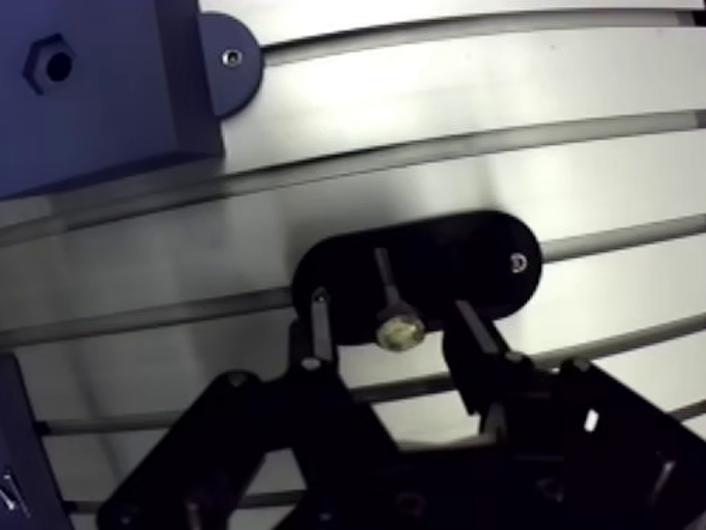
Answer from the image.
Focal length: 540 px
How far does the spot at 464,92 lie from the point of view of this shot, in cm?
About 21.2 cm.

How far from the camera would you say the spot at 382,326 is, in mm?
About 175 mm.

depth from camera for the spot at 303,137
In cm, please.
About 21.3 cm.

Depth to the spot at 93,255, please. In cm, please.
About 22.0 cm.

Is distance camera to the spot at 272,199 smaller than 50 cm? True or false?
True.

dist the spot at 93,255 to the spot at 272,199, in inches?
About 3.3 in.

